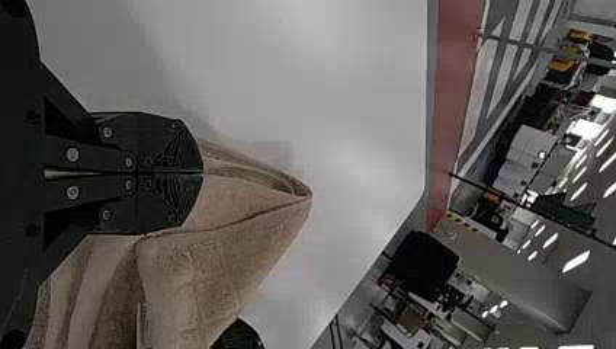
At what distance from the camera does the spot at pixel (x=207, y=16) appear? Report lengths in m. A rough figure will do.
approximately 0.20m

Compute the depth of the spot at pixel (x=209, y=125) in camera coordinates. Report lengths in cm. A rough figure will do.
approximately 24cm

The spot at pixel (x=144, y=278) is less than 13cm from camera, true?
nope

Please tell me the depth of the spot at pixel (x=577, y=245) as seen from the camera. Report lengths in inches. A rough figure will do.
approximately 201in

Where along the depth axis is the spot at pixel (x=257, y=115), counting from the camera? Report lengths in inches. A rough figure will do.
approximately 11in

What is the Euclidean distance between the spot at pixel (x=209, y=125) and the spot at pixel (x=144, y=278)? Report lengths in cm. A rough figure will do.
approximately 12cm

